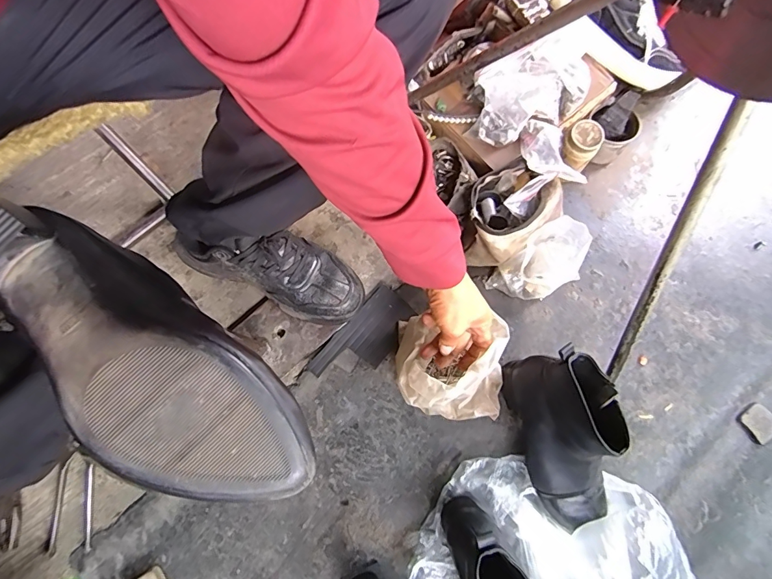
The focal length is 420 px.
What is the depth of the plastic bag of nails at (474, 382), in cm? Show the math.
Endpoints: (395, 366), (501, 366)
Real size ≈ 13.3 cm
Size in pixels = 501 − 395 = 106 px
Distance from the camera = focal length × real size / size in pixels = 420 × 13.3 / 106 = 52.7 cm
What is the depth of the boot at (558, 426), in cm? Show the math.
Endpoints: (542, 355), (597, 519)
Real size ≈ 20.9 cm
Size in pixels = √((597 − 542)² + (519 − 355)²) = 173 px
Distance from the camera = focal length × real size / size in pixels = 420 × 20.9 / 173 = 50.7 cm
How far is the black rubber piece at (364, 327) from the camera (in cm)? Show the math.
Endpoints: (395, 290), (317, 377)
Real size ≈ 16.9 cm
Size in pixels = √((395 − 317)² + (377 − 290)²) = 117 px
Distance from the camera = focal length × real size / size in pixels = 420 × 16.9 / 117 = 60.7 cm
